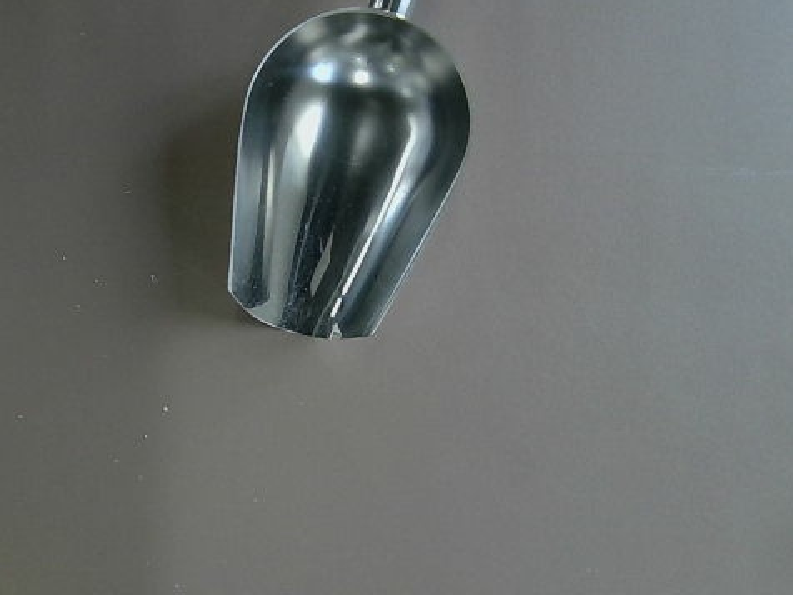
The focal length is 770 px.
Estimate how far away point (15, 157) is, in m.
0.372
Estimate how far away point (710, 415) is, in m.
0.375
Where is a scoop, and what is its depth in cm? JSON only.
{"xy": [347, 209], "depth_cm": 35.4}
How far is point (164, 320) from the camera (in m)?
0.375
